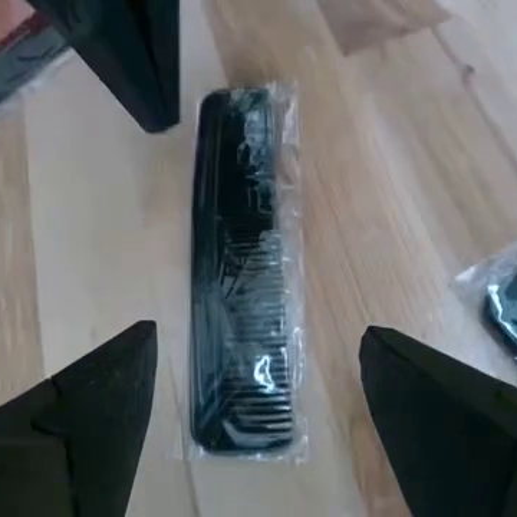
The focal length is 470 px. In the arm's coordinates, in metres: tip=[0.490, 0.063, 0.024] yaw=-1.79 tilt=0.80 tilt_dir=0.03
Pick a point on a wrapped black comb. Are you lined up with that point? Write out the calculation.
Wrapped black comb: pixel (244, 266)
Going straight down, the gripper lands at: (277, 364)
Error right in the picture ≈ -0.009 m
Error up in the picture ≈ 0.032 m
Picture right, in the arm's axes = (cos(yaw), sin(yaw)) = (cos(-1.79), sin(-1.79)) = (-0.217, -0.976)
Picture up, in the arm's axes = (-sin(yaw), cos(yaw)) = (0.976, -0.217)
Move = error right * picture right + error up * picture up = -0.009 * (-0.217, -0.976) + 0.032 * (0.976, -0.217) = (0.033, 0.002) m
Goal = tip + move = (0.490, 0.063) + (0.033, 0.002) = (0.523, 0.065) m
Length of the move = sqrt(0.033^2 + 0.002^2) = 0.033 m
Lined up (within 0.02 m)? 0.033 >= 0.02, so no
